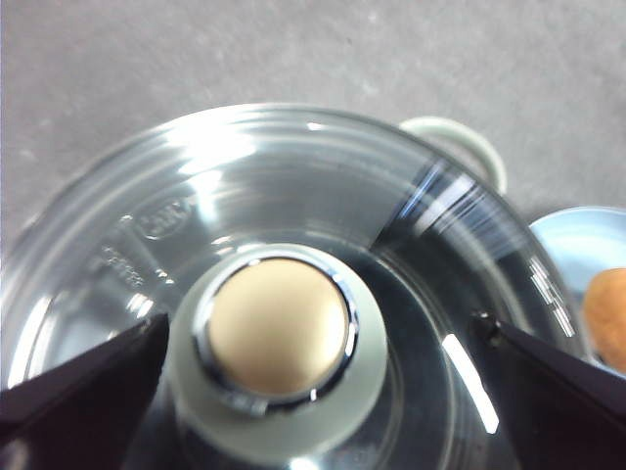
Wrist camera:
[request] Which side of the orange-brown potato, left or right in the camera view, faces away from the lid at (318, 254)? Return JSON.
[reply] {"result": "right"}
[request] Someone meant to say 'the right one' of the orange-brown potato and the lid, as the camera sees them, but said 'the left one' by mistake. Which did they intend, the lid or the orange-brown potato? Return JSON.
[reply] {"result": "the orange-brown potato"}
